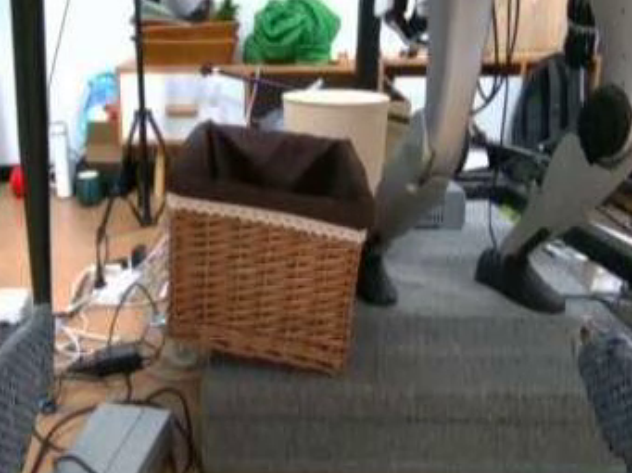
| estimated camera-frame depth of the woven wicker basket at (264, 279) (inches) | 36.3 |
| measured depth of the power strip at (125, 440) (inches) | 36.7 |
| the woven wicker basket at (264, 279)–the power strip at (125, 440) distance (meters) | 0.286 |
